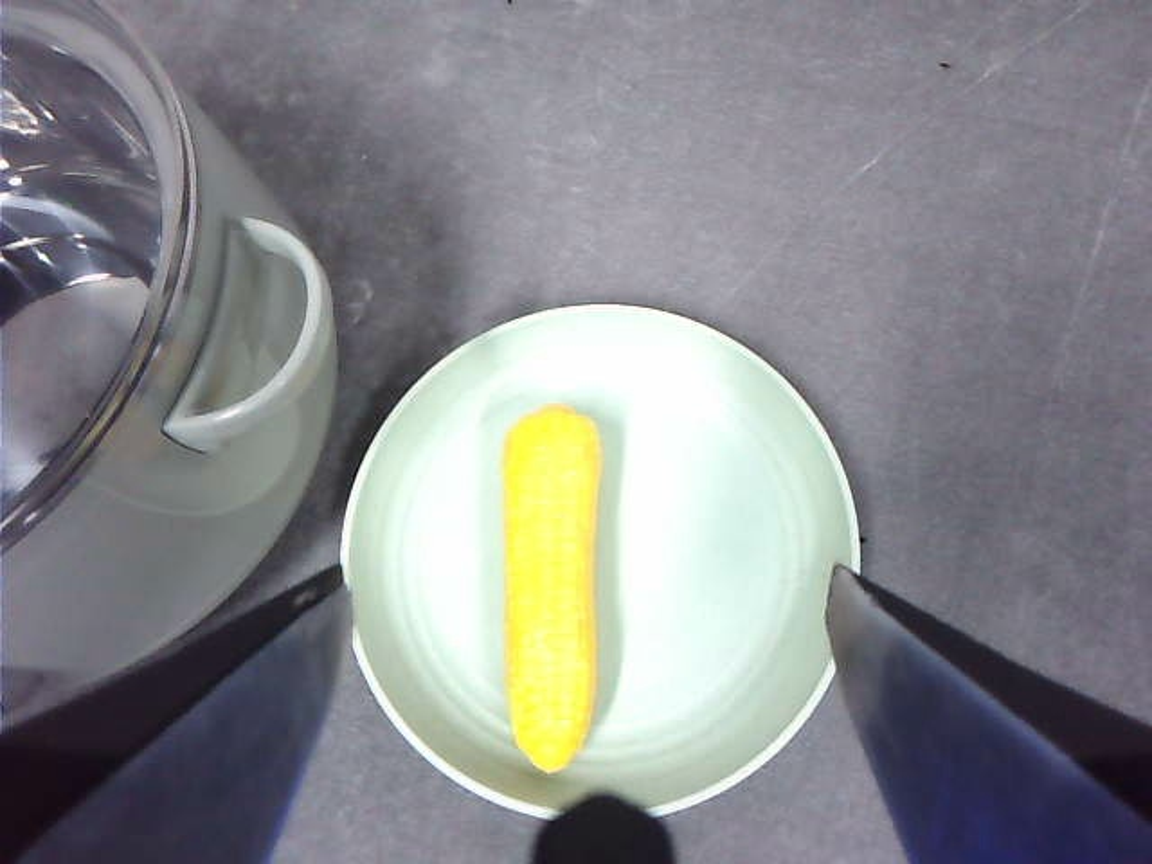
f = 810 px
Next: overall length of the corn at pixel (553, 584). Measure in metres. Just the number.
0.136
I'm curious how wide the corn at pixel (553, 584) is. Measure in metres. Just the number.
0.034
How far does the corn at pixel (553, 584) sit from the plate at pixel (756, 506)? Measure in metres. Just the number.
0.095
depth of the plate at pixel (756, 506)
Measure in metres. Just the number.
0.339
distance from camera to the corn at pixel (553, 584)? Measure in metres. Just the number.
0.299
